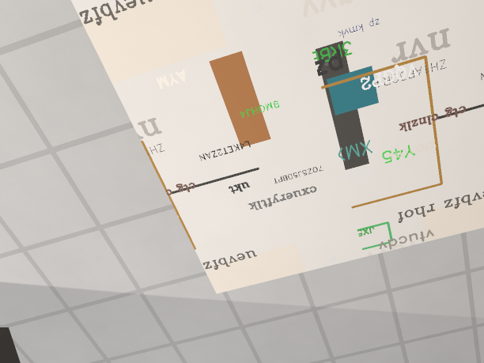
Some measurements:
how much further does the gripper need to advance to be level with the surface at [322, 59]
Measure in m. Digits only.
0.180

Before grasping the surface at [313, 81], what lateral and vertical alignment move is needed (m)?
0.019 right, 0.012 up

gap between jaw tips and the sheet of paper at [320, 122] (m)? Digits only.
0.183

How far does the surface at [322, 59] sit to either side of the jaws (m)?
0.023 right

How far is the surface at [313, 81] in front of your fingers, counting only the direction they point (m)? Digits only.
0.180

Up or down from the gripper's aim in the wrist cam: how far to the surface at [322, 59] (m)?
0.023 up

